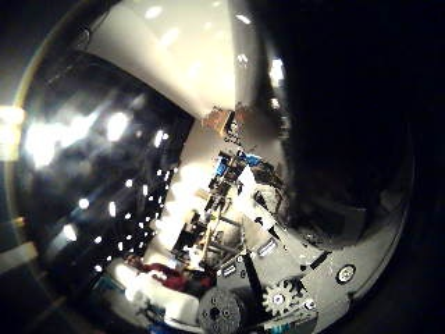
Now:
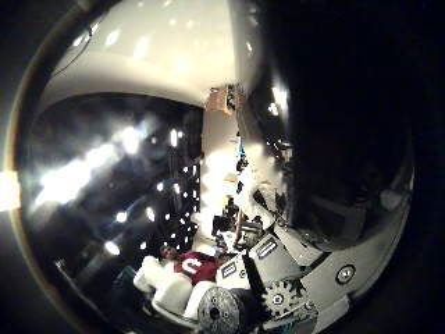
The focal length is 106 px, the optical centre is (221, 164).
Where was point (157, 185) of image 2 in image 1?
[127, 181]
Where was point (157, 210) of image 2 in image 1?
[120, 207]
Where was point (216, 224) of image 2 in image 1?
[181, 238]
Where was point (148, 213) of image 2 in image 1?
[110, 207]
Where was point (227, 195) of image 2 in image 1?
[193, 209]
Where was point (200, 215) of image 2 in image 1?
[160, 222]
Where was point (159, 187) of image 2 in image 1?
[128, 183]
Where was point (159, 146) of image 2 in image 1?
[141, 141]
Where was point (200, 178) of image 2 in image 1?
[170, 186]
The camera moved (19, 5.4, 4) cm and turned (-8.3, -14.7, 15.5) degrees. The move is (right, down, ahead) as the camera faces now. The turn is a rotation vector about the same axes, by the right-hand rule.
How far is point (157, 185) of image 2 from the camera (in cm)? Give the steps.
In image 1: (127, 181)
Lens distortion: too large to triangulate
Estimated depth ≈ 374.3 cm
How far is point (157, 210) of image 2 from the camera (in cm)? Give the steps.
In image 1: (120, 207)
Lens distortion: too large to triangulate
Estimated depth ≈ 388.4 cm
